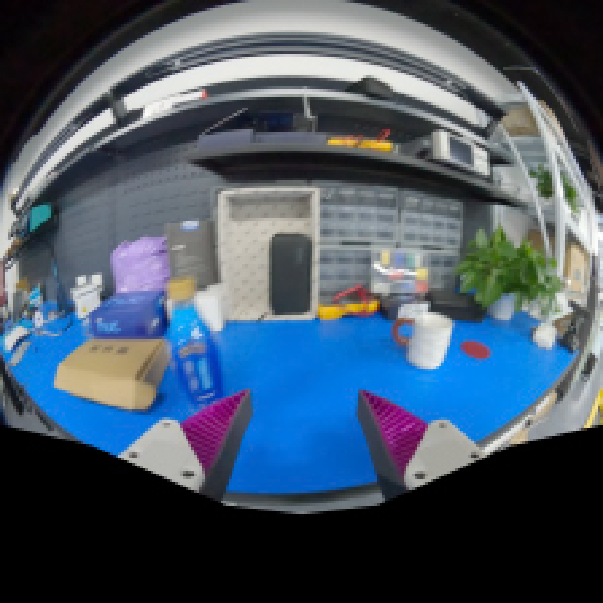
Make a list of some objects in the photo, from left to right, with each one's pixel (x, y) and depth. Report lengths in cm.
- blue tissue pack: [135, 313]; 43.1 cm
- purple plastic bag: [141, 265]; 56.4 cm
- blue bottle: [195, 362]; 22.3 cm
- beige pegboard tray: [249, 219]; 61.8 cm
- black case: [289, 254]; 58.5 cm
- yellow tool: [324, 310]; 63.3 cm
- white mug: [429, 345]; 39.2 cm
- black case: [456, 305]; 59.3 cm
- red round coaster: [477, 351]; 44.8 cm

